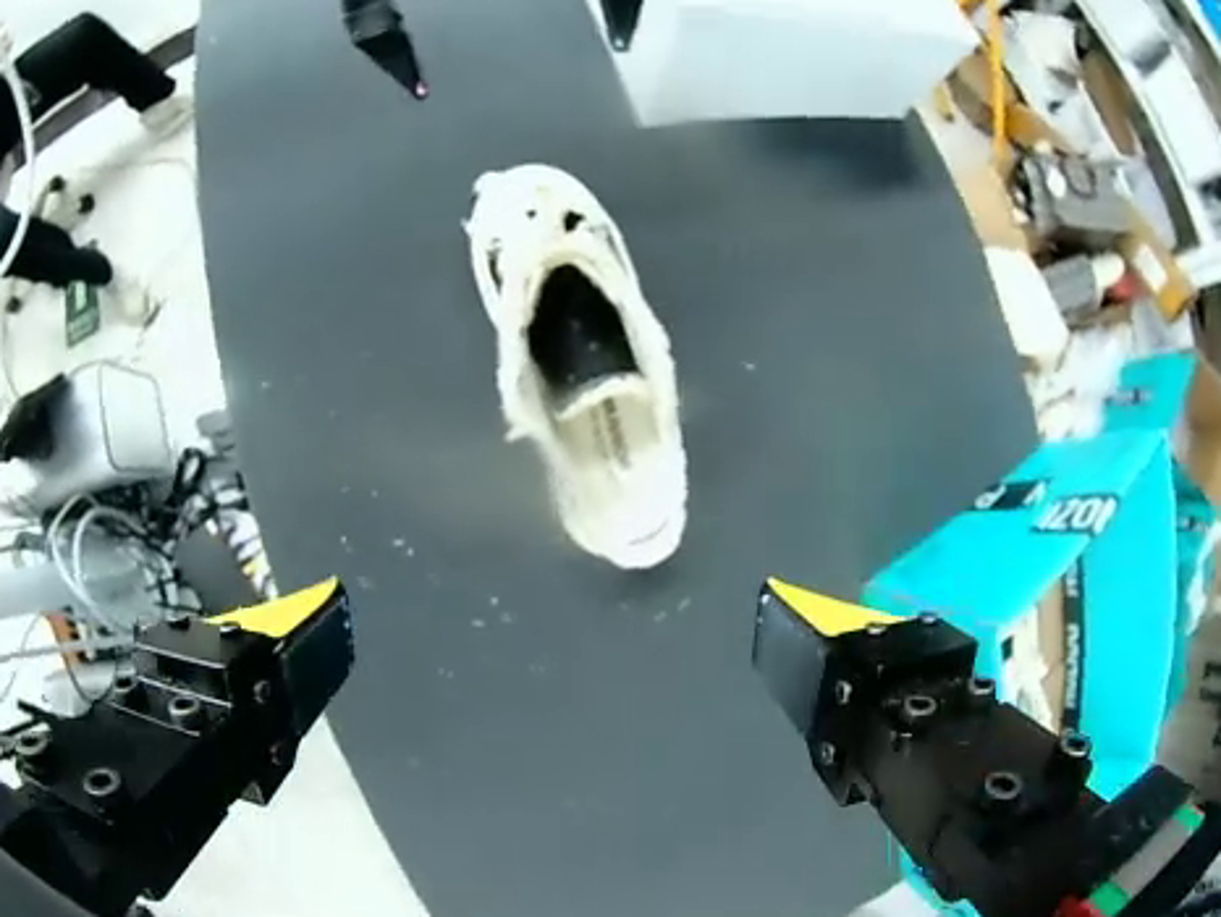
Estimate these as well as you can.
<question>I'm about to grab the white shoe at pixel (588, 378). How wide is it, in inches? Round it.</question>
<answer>Looks like 3 in.</answer>
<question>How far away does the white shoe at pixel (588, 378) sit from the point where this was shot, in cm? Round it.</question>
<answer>I'd estimate 30 cm.</answer>
